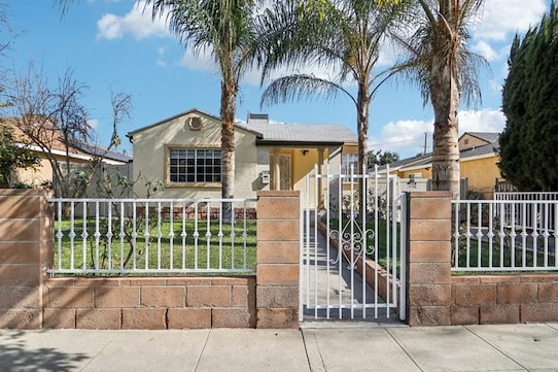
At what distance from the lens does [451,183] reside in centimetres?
535

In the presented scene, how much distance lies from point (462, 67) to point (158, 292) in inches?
324

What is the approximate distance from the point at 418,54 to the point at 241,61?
448cm

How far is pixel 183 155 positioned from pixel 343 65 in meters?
7.21

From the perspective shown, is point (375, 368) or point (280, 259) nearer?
point (375, 368)

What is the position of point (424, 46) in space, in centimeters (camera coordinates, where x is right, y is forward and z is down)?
(299, 786, -285)

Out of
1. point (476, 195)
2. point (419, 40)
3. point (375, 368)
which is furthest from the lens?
point (476, 195)

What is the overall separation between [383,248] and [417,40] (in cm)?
539

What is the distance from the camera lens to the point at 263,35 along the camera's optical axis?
9.98 m

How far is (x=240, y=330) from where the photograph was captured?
4181mm

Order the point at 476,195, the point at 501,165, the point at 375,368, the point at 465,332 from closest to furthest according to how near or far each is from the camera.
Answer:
the point at 375,368, the point at 465,332, the point at 501,165, the point at 476,195

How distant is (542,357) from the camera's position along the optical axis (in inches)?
137

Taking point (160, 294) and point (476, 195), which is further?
point (476, 195)

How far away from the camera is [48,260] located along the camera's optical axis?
435 cm

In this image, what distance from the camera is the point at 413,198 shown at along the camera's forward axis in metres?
4.24

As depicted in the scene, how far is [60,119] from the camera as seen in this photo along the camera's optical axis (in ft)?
44.4

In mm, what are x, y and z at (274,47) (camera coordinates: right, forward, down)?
(-115, 10122, -3600)

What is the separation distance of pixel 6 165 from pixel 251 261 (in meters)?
11.3

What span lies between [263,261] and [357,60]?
8514 millimetres

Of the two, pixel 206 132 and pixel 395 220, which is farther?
pixel 206 132

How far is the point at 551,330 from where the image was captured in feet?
13.5

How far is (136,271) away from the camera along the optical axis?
428 centimetres

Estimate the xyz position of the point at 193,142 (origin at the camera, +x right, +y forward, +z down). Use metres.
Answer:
(-3.32, 15.02, -1.67)
